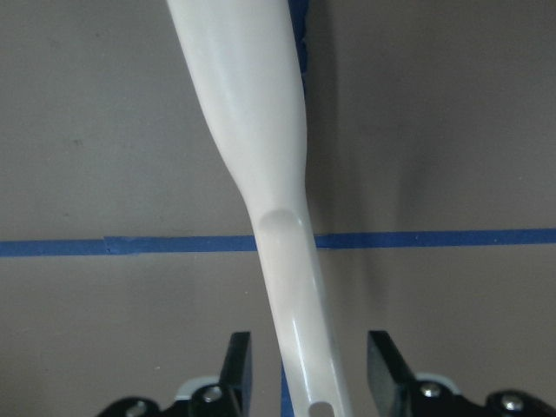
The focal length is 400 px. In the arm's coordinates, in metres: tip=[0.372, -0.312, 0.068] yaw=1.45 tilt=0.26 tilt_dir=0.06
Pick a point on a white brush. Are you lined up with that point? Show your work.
White brush: pixel (252, 130)
Going straight down, the gripper lands at: (310, 354)
Error right in the picture ≈ -0.020 m
Error up in the picture ≈ 0.088 m
Picture right, in the arm's axes = (cos(yaw), sin(yaw)) = (cos(1.45), sin(1.45)) = (0.121, 0.993)
Picture up, in the arm's axes = (-sin(yaw), cos(yaw)) = (-0.993, 0.121)
Move = error right · picture right + error up · picture up = -0.020 · (0.121, 0.993) + 0.088 · (-0.993, 0.121) = (-0.090, -0.009) m
Target = tip + move = (0.372, -0.312) + (-0.090, -0.009) = (0.282, -0.321) m
Distance to move = √((-0.090)² + (-0.009)²) = 0.090 m
Lined up (within 0.02 m)? 0.090 ≥ 0.02, so no
